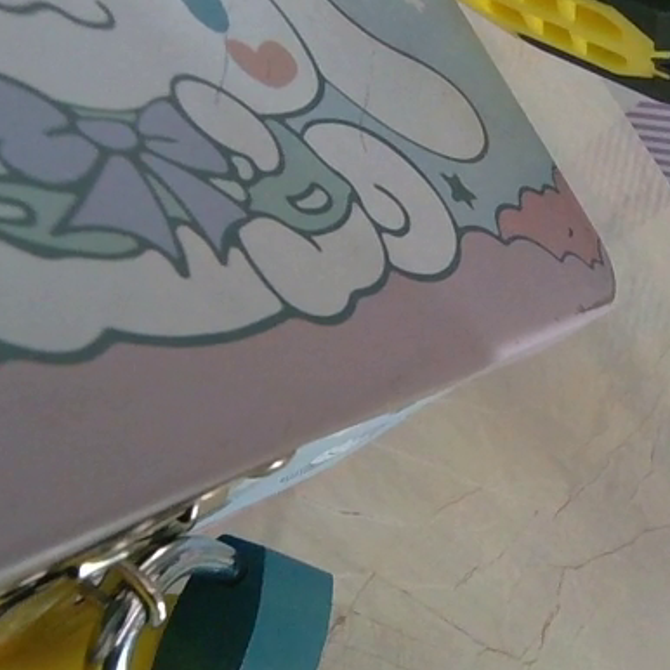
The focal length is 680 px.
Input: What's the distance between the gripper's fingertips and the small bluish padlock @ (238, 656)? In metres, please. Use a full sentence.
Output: The straight-line distance between the gripper tips and the small bluish padlock @ (238, 656) is 0.03 metres.
